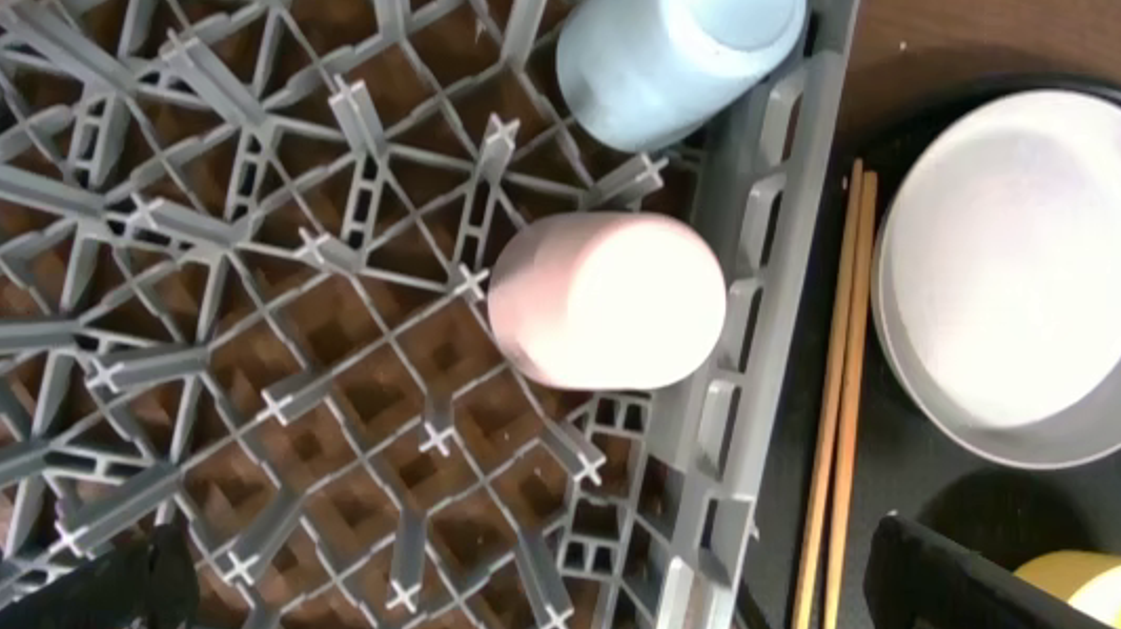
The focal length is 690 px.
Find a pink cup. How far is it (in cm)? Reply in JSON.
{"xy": [606, 295], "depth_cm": 22.0}
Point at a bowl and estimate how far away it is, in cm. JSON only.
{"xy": [1042, 285], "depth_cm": 35.7}
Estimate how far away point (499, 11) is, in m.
0.314
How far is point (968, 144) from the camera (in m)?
0.347
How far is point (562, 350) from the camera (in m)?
0.238
